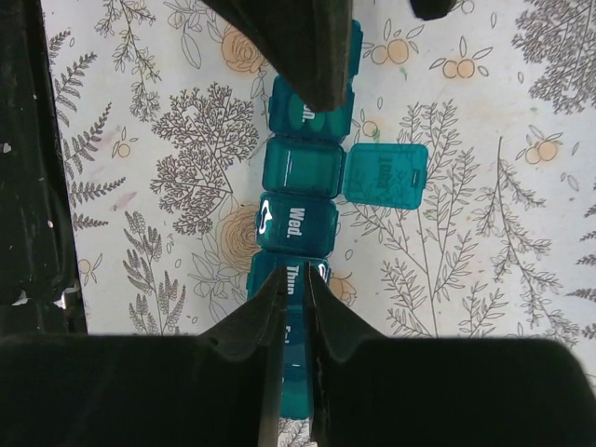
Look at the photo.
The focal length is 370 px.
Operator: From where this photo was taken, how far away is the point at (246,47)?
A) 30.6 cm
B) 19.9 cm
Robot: B
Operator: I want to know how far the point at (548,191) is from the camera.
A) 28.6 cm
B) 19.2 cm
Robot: B
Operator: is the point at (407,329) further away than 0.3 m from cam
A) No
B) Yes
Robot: A
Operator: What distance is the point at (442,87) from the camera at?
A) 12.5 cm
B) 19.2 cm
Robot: B
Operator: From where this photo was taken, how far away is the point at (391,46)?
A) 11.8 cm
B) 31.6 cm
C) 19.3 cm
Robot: C
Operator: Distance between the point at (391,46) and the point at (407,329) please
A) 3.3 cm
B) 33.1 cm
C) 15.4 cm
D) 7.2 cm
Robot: C
